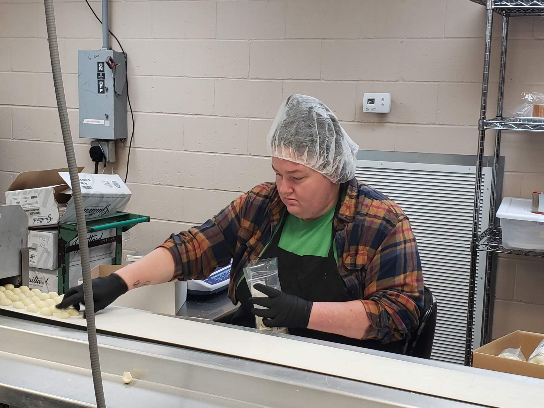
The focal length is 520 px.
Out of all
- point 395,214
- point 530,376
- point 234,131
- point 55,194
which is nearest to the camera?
point 530,376

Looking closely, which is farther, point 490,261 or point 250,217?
point 490,261

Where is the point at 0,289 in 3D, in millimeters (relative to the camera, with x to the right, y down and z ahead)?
(-637, 199, 1229)

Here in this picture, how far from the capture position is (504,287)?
2387mm

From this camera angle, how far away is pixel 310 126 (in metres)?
1.56

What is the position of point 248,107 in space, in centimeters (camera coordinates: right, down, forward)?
(-12, -50, 271)

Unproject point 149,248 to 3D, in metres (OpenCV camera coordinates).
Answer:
(-0.70, 0.25, 3.01)

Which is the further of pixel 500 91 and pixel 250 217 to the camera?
pixel 500 91

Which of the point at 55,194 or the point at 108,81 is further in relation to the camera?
the point at 108,81

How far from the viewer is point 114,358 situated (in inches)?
37.4

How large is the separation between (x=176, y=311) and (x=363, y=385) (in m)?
1.13

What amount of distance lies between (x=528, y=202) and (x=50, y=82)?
2648 millimetres

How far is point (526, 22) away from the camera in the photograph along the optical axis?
7.32 ft

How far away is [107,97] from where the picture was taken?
282 centimetres

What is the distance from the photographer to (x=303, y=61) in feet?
8.48

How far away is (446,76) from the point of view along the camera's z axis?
2.38m

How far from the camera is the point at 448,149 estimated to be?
2412 mm

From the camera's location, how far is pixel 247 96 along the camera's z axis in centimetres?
271

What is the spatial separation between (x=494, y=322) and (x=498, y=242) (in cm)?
47

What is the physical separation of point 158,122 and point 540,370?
226 cm

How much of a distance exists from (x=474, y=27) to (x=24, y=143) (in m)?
2.57

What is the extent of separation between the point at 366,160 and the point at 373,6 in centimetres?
72

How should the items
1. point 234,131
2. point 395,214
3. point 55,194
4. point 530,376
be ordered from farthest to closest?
point 234,131 > point 55,194 > point 395,214 > point 530,376
